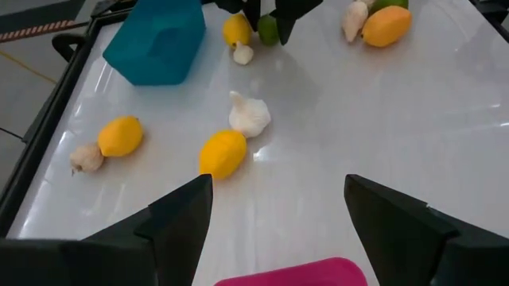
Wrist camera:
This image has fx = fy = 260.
- Tell me the end-effector-frame translation to the pink basket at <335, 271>. Answer in centimeters.
- Right by 5.4 centimetres, down by 11.4 centimetres, forward by 6.6 centimetres.
- Sideways, where's the garlic bulb at <250, 115> compared to the fingertips? Answer in centimeters.
- Left by 1.9 centimetres.
- Fingertips: closer than 30 centimetres to the olive-green oval fruit at <267, 25>?
- Nope.
- By how much should the gripper move forward to bring its tips level with the yellow fruit at <121, 135>? Answer in centimeters.
- 23.6 centimetres.
- Sideways distance, fingertips to the yellow fruit at <121, 135>? Answer in centimeters.
- Left by 19.5 centimetres.
- How far away from the viewer does the garlic bulb at <250, 115> sit? Answer in centimeters.
- 33.3 centimetres.
